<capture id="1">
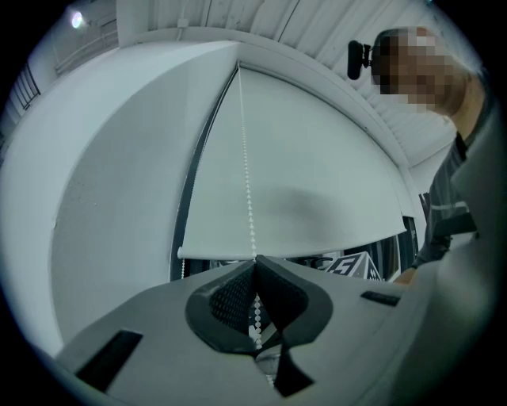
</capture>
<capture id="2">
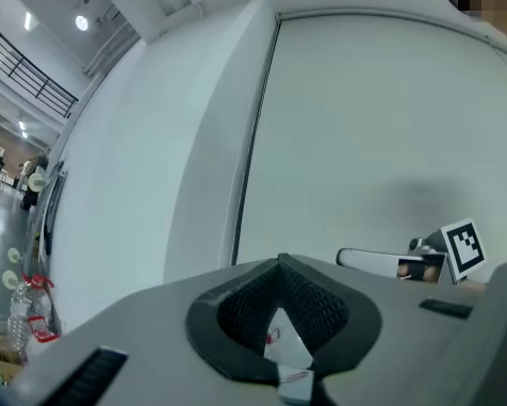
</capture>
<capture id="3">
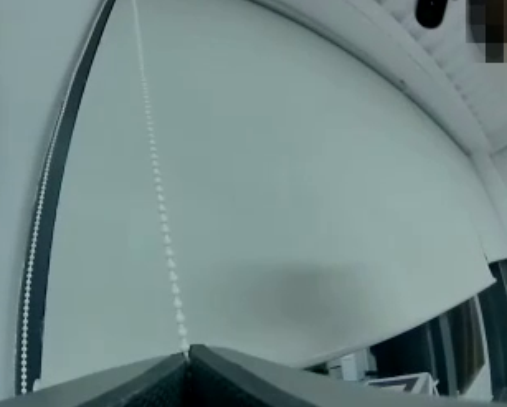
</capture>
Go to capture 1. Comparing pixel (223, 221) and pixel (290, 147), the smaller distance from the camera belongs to pixel (223, 221).
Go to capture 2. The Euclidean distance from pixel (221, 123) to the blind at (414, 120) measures fifty-eight centimetres.
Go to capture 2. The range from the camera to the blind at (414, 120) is thirty centimetres.
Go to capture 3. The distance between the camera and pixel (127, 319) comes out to nineteen centimetres.
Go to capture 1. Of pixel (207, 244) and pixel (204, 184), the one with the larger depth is pixel (204, 184).
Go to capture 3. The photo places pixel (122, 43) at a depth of thirty-nine centimetres.
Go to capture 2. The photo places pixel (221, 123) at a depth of thirty-seven centimetres.
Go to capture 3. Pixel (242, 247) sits thirty centimetres from the camera.
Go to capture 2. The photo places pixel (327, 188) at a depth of thirty-eight centimetres.
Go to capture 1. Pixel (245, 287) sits eight centimetres from the camera.
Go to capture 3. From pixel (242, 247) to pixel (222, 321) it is nine centimetres.
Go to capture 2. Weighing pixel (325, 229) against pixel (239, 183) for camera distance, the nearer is pixel (325, 229).
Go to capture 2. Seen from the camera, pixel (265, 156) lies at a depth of forty-six centimetres.
